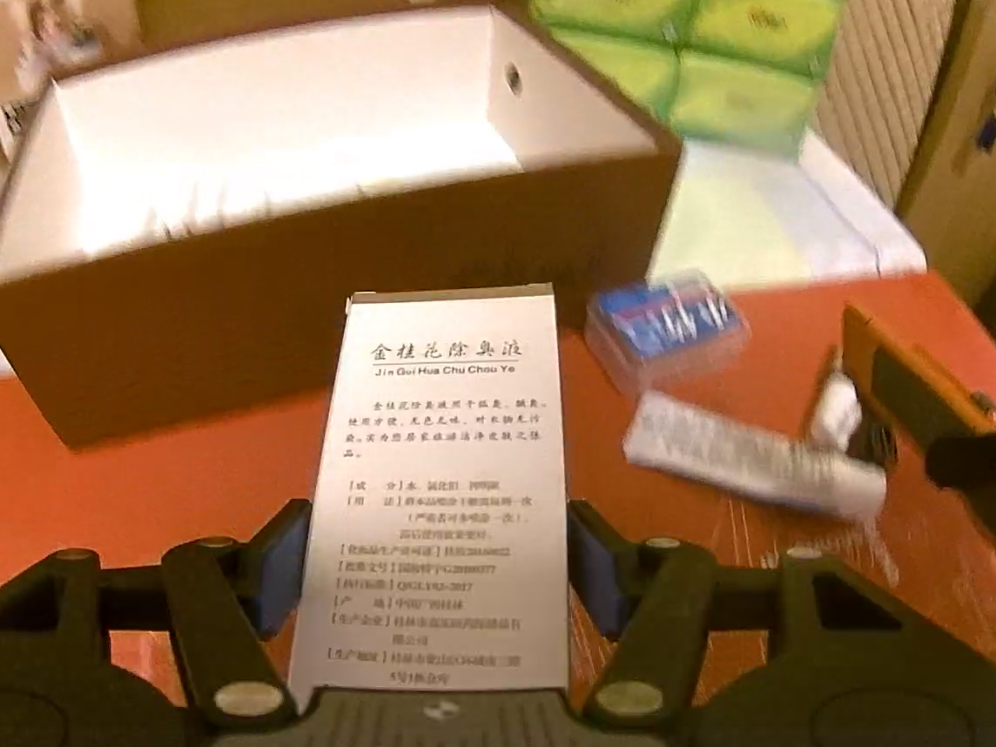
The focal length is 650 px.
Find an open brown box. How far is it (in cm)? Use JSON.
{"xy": [320, 325], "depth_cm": 29.9}
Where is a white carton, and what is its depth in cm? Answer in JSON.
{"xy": [447, 447], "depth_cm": 14.3}
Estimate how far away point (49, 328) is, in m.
0.243
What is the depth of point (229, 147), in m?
0.463
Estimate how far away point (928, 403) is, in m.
0.188
